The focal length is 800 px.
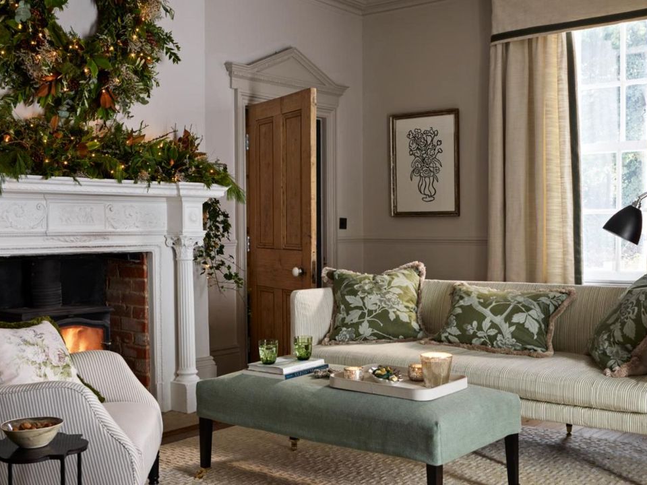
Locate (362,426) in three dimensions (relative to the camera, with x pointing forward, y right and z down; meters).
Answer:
(2.89, 0.14, 0.67)

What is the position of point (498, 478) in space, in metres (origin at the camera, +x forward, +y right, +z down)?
(3.34, 0.74, 1.00)

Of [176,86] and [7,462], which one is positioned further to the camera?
[176,86]

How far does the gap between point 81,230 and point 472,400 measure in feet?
7.29

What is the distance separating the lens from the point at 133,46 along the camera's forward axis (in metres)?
4.37

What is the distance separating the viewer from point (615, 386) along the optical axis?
3.29m

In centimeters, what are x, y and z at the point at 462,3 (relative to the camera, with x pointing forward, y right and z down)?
(612, 107, -185)

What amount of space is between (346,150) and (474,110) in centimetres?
111

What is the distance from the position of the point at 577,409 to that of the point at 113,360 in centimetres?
194

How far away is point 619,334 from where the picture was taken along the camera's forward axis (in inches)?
136

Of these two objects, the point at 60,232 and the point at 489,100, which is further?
the point at 489,100

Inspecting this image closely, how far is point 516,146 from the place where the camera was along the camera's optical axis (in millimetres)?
5714

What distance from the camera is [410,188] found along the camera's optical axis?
640cm

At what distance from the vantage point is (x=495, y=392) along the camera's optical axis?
121 inches

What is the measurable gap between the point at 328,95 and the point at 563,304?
3050 millimetres

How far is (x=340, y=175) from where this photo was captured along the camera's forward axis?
6.45 meters

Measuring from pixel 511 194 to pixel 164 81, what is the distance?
260cm

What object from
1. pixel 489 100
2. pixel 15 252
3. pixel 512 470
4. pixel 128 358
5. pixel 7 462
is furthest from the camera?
pixel 489 100

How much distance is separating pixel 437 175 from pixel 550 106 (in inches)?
41.3

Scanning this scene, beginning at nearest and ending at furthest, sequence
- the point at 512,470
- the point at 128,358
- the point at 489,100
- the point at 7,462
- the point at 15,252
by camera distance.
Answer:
the point at 7,462, the point at 512,470, the point at 15,252, the point at 128,358, the point at 489,100

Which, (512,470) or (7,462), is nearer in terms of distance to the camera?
(7,462)

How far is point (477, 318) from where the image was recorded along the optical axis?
3965 mm

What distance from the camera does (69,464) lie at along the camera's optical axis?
2.56 metres
